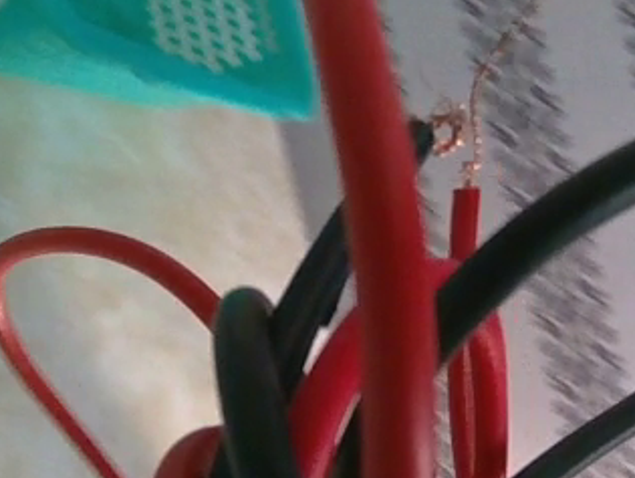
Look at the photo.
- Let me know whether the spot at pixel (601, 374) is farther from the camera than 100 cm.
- No
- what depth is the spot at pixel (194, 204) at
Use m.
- The depth is 0.565 m.
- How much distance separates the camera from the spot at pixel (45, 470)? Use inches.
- That's 14.8 in.
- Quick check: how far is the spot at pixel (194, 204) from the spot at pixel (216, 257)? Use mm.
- Just about 40 mm.
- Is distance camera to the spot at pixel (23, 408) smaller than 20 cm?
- No
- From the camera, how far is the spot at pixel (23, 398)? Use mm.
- Somewhere near 377 mm.
